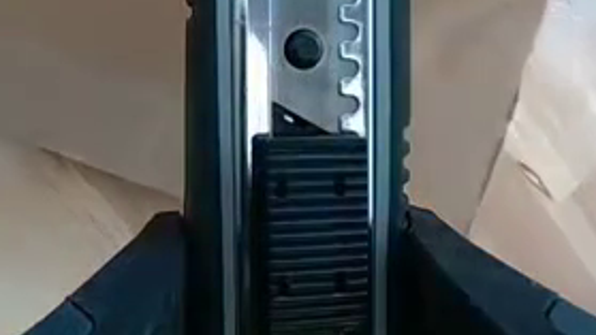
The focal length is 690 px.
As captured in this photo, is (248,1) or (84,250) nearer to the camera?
(248,1)

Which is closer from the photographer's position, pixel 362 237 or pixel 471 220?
pixel 362 237

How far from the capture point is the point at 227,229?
3.58 inches

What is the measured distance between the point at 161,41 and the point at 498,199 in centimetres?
14.6

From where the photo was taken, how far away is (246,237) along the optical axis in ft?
0.30

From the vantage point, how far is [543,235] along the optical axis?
0.954 ft

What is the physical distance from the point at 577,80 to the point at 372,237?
22.8 centimetres

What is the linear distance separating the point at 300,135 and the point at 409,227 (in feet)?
0.07

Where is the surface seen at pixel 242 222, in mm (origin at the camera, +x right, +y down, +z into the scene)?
(-8, 7, 92)

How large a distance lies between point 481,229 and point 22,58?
18.2 centimetres

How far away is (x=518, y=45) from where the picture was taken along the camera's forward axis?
0.28 metres

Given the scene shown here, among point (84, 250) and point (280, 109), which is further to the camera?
point (84, 250)

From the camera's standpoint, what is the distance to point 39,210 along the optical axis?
0.22 metres

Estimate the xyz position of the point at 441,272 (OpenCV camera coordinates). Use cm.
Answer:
(1.7, 1.2, 8.6)

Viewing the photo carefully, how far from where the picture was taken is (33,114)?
21.9 cm

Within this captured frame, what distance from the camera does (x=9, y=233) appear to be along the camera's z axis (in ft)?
0.72

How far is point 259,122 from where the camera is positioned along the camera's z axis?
0.301 ft

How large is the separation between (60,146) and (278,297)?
0.503ft

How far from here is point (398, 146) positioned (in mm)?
97

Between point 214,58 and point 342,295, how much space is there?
3.6 cm

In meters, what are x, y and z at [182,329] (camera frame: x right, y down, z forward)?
(-0.014, 0.020, 0.085)
